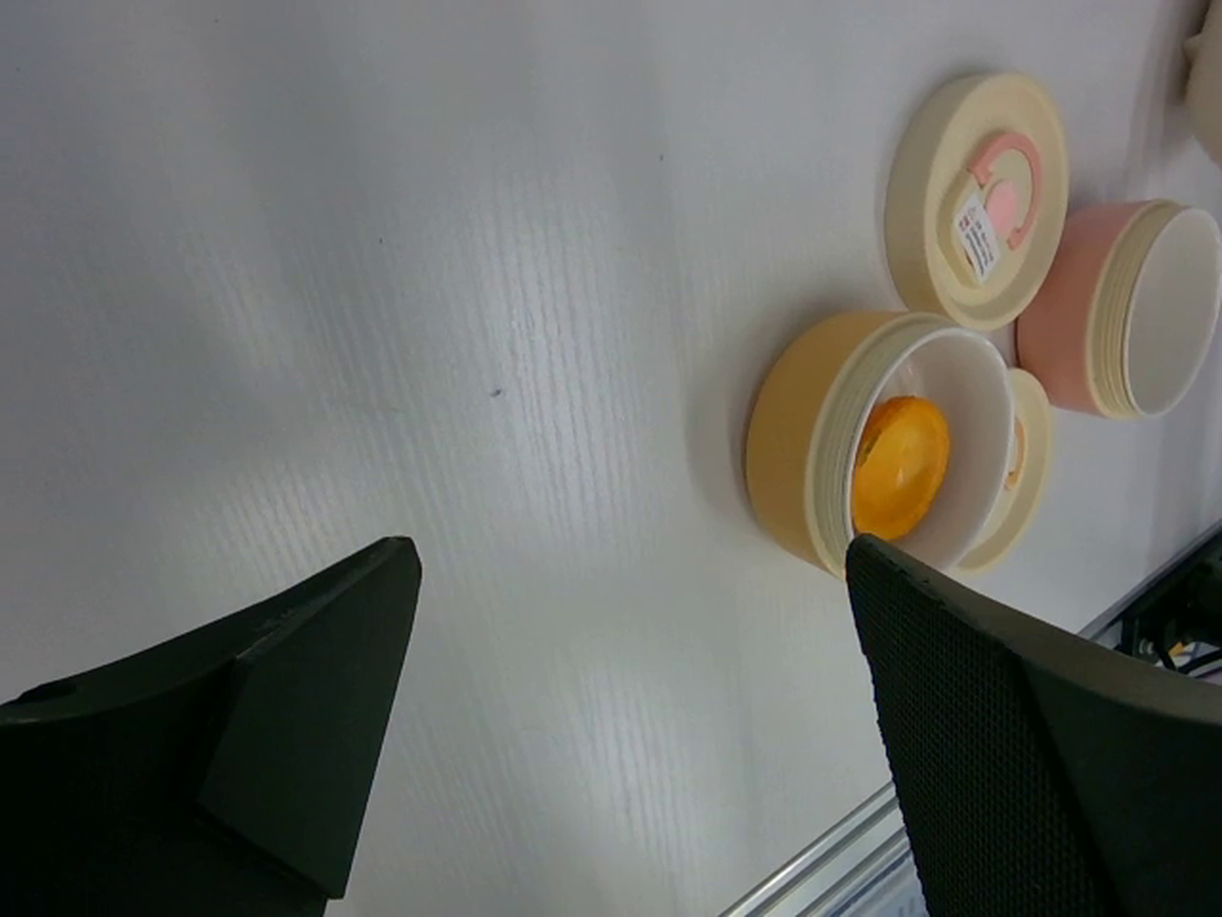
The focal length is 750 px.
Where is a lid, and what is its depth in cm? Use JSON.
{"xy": [1020, 495], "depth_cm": 42.3}
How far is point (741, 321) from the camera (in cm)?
29.6
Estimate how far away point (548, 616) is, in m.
0.28
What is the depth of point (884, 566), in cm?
12.8
